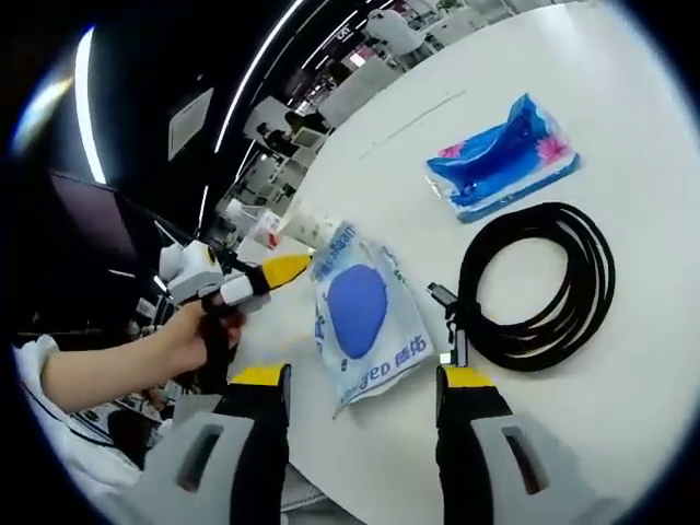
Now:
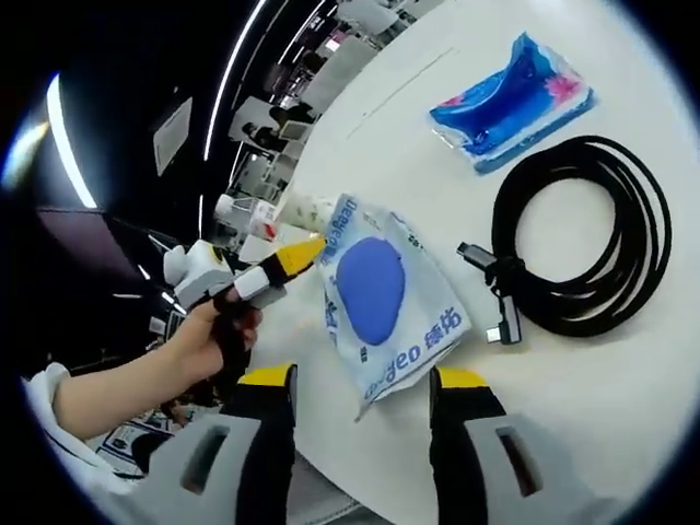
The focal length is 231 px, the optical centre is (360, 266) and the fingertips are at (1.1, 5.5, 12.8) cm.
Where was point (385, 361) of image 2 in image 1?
[361, 372]
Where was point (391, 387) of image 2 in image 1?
[363, 394]
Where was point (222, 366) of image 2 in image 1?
[206, 361]
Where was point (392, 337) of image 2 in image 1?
[369, 353]
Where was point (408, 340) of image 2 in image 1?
[382, 357]
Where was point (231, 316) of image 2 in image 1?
[217, 316]
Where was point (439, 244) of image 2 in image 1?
[418, 280]
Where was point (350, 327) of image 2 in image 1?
[335, 340]
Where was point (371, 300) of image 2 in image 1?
[356, 319]
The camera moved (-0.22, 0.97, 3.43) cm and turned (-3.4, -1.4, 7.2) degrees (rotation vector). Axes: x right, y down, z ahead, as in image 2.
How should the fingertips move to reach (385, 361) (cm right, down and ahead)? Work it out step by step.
In image 1: (361, 372)
Lens distortion: small
Without the rotation = (361, 372) rotated by (3.4, 1.4, -7.2) degrees = (379, 355)
Disparity in x = 379 − 385 = -6 px, too small to triangulate
Depth ≈ 15.6 cm
Right of the camera ≈ 1.8 cm
Down from the camera ≈ 6.9 cm
Offset = (right, down, depth) − fingertips = (1.8, 6.9, 15.6) − (1.1, 5.5, 12.8) = (0.7, 1.4, 2.8) cm
Between the fingers? no
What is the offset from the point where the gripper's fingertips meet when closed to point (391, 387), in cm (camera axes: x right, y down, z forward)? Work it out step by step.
In image 1: (363, 394)
Lens distortion: too large to triangulate
Depth ≈ 12.8 cm
Right of the camera ≈ 1.9 cm
Down from the camera ≈ 7.6 cm
Offset = (right, down, depth) − fingertips = (1.9, 7.6, 12.8) − (1.1, 5.5, 12.8) = (0.8, 2.1, 0.0) cm
Between the fingers? no
